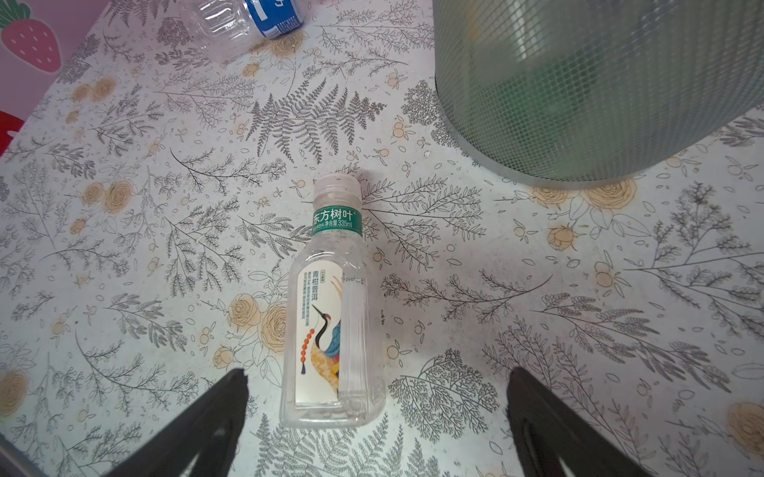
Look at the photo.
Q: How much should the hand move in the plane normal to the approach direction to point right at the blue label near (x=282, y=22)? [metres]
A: Left: 0.11 metres, then up: 0.15 metres
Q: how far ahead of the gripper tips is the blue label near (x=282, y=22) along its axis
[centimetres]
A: 32 centimetres
